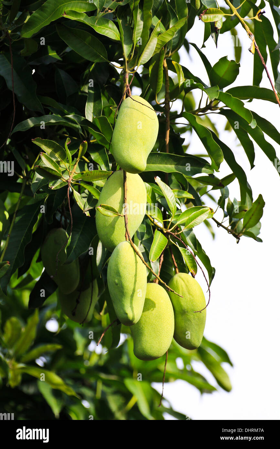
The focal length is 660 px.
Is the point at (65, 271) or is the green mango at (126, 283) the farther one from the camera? point at (65, 271)
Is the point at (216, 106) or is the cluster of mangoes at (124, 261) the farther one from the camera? point at (216, 106)
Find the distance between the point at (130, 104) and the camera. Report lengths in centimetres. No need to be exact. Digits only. 97
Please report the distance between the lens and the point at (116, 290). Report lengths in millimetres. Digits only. 941
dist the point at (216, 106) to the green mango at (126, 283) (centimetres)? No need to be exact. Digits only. 54
